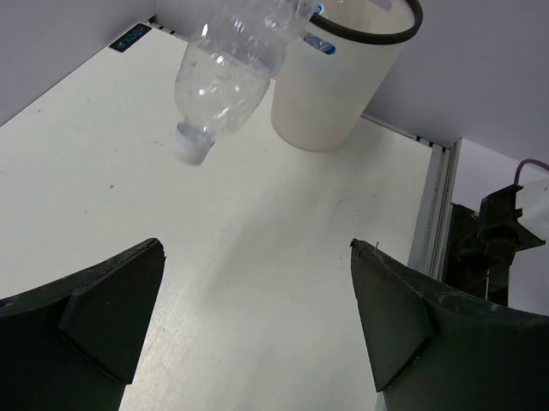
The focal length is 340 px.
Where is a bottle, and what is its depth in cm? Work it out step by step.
Location: (229, 68)
Opposite edges: (189, 43), (266, 91)
Apparent size = √((266 − 189)² + (91 − 43)²) = 91 px
Real size ≈ 6.2 cm
Depth = focal length × real size ÷ apparent size = 340 × 6.2 ÷ 91 = 23.2 cm
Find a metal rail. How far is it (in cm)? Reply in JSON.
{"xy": [433, 205], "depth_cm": 62.8}
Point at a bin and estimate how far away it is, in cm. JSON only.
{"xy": [340, 81], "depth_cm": 48.1}
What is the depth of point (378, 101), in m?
0.729
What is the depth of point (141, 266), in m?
0.125
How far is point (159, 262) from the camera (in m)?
0.147
